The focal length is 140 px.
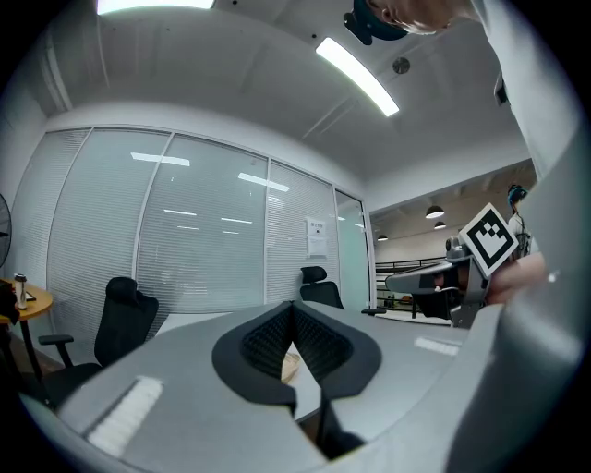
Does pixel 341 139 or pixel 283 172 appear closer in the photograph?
pixel 283 172

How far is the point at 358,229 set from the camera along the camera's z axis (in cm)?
242.4

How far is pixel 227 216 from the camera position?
1.178 metres

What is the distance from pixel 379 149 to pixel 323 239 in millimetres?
2720

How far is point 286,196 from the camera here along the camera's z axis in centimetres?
159.5

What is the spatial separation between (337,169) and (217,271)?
2491 millimetres

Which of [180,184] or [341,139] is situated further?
[341,139]

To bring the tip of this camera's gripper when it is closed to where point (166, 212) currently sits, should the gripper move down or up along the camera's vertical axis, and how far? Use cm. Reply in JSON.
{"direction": "up", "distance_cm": 22.4}

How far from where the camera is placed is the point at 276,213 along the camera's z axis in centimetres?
147.1

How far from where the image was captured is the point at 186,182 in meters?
1.006

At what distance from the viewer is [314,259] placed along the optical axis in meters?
1.638

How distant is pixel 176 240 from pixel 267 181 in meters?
1.064

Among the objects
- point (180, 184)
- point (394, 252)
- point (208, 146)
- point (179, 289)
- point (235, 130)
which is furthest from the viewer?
point (394, 252)

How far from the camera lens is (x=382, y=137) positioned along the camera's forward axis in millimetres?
2325

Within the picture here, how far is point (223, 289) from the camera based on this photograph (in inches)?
40.82

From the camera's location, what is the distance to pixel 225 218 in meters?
1.164

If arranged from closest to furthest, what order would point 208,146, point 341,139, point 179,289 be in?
point 179,289 < point 208,146 < point 341,139

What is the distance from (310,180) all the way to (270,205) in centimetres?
80.4

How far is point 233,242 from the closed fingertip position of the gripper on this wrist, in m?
1.185

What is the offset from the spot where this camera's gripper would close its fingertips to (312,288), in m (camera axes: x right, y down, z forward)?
(0.177, 0.487, 1.205)

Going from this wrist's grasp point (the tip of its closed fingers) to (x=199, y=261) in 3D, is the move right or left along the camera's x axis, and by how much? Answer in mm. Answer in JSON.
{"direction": "left", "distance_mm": 757}

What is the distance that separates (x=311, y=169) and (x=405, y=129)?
245.6 centimetres

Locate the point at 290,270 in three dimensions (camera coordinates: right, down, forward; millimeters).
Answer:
(-36, 379, 1428)

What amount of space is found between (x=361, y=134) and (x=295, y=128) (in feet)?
4.714

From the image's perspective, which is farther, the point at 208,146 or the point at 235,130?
the point at 235,130

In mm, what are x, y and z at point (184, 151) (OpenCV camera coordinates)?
(-1055, -802, 1018)

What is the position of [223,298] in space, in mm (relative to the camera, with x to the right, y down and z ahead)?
(-585, 537, 1020)
